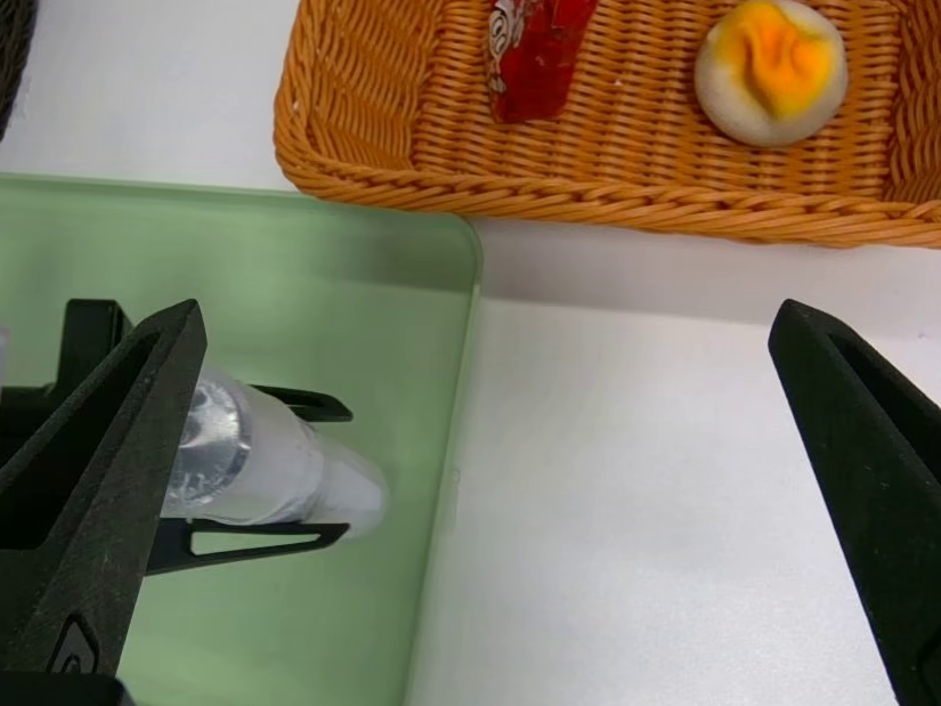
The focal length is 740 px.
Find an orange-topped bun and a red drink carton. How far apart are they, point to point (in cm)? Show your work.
Orange-topped bun: at (768, 56), depth ≈ 31.4 cm
Red drink carton: at (535, 10), depth ≈ 29.0 cm
Gap in the image plane ≈ 10.3 cm
Depth gap = 31.4 − 29.0 = 2.4 cm
Straight-line distance = √(gap in the image plane² + depth gap²) = √(10.3² + 2.4²) = 10.6 cm
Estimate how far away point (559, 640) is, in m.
0.317
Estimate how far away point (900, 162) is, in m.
0.321
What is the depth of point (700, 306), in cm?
34.3
